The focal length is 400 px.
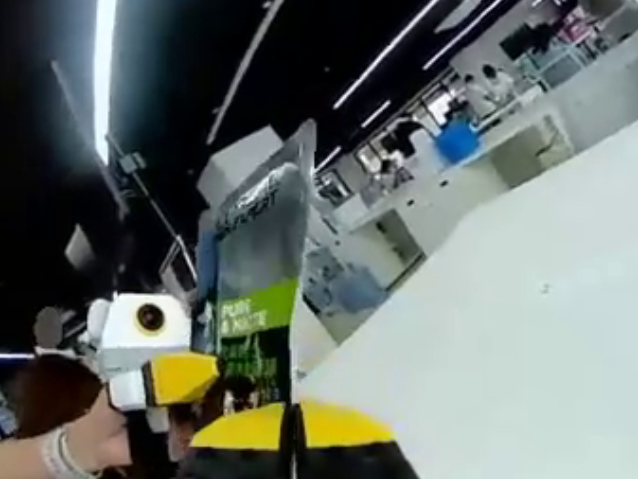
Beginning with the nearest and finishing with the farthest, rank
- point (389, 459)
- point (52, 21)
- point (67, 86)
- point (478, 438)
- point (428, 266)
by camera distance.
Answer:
point (389, 459), point (478, 438), point (67, 86), point (428, 266), point (52, 21)

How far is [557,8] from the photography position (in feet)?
11.37

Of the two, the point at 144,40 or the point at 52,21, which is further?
the point at 144,40

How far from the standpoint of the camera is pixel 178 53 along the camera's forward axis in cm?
287.2

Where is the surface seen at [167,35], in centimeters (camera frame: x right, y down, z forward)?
(-112.1, -153.3, 255.6)

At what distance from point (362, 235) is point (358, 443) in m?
3.93

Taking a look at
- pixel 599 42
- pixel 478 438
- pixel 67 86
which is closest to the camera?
pixel 478 438

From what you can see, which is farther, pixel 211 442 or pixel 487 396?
pixel 487 396

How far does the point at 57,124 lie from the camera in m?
2.39

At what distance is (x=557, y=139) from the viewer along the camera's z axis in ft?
11.93

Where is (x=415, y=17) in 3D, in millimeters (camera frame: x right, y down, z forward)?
(1315, -2905, 4589)

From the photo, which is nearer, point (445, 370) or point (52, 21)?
point (445, 370)

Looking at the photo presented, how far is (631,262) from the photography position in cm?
34.1

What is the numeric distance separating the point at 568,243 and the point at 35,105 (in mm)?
2893

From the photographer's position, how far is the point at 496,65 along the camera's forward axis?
4.69 metres

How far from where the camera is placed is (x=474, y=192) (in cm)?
264.8

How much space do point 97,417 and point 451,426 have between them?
31.6 cm

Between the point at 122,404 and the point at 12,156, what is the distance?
3.08 m

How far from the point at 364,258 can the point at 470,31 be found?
377.3 centimetres

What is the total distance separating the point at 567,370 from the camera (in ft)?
0.97

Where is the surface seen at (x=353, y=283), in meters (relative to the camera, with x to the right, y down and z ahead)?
(0.326, 0.416, 3.795)

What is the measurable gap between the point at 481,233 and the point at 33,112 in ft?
9.07

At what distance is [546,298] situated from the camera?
43.0cm
